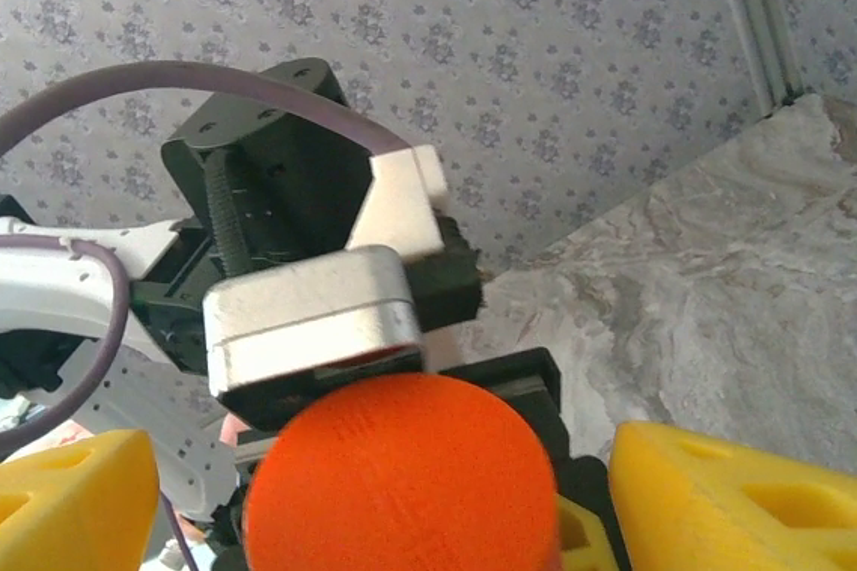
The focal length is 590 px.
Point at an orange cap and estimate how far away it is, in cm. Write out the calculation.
Location: (410, 482)
Edges: (253, 482), (553, 482)
Size in the image = 553 − 253 = 300 px
Physical size ≈ 4.7 cm
Depth = focal length × physical size / size in the image = 590 × 4.7 / 300 = 9.2 cm
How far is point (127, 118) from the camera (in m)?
0.704
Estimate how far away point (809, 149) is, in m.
0.650
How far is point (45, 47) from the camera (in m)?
0.658
